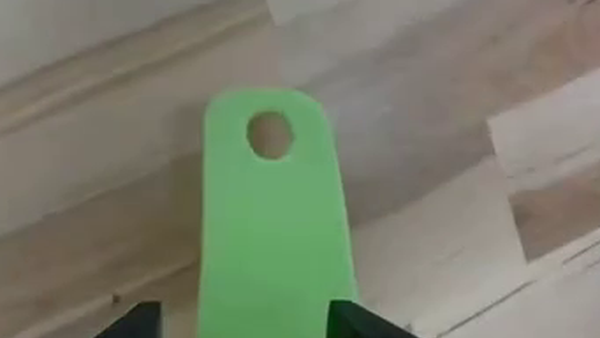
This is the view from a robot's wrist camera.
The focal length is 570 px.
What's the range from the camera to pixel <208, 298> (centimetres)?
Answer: Approx. 11.8 centimetres.
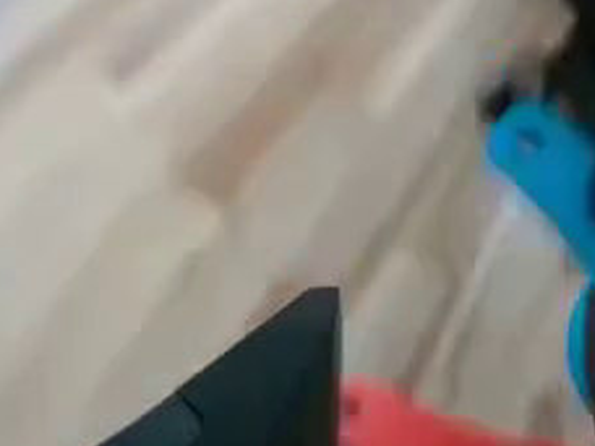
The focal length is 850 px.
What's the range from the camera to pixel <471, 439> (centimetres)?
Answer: Approx. 33.6 centimetres.
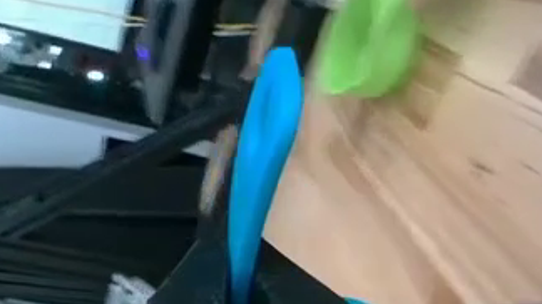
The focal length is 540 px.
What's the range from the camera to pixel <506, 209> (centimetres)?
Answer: Approx. 24.4 centimetres.
